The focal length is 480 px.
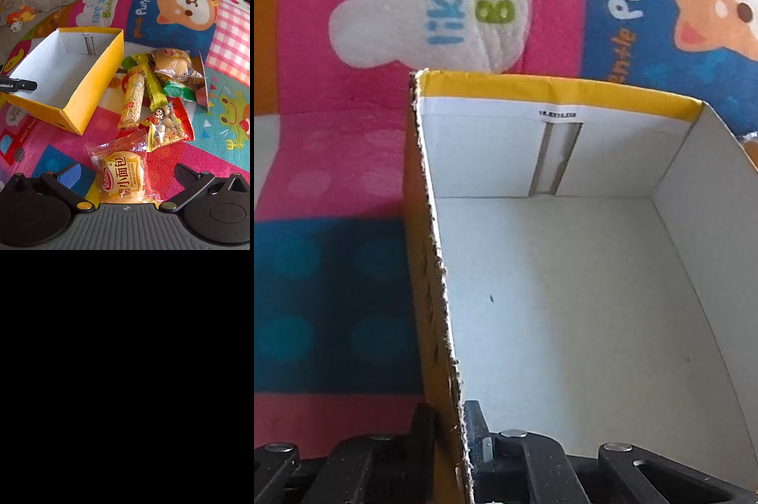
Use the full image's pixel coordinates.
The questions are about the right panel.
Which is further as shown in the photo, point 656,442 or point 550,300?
point 550,300

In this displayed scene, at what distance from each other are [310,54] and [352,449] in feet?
0.860

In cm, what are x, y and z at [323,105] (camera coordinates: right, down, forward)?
(-11.4, -9.7, 28.1)

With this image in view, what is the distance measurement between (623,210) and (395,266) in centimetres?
12.5

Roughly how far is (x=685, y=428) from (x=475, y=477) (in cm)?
13.1

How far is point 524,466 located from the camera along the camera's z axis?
8.6 cm

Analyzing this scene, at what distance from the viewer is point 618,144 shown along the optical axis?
23.0 centimetres

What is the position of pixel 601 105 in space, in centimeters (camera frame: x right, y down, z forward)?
(4.6, -7.0, 21.5)

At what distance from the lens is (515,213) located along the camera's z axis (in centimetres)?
24.0

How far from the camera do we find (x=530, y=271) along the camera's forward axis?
22.2cm

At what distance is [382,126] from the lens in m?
0.286

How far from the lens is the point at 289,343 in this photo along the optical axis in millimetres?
184

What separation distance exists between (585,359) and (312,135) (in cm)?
20.9

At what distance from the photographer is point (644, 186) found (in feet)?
0.836

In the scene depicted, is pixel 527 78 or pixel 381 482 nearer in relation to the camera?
pixel 381 482

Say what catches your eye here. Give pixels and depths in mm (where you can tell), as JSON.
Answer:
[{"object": "colourful mat", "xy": [314, 286], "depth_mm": 204}, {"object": "yellow cardboard box", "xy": [439, 261]}]

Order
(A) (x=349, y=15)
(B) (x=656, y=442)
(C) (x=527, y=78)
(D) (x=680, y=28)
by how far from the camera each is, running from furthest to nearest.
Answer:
(D) (x=680, y=28)
(A) (x=349, y=15)
(C) (x=527, y=78)
(B) (x=656, y=442)

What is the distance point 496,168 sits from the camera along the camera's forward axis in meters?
0.229
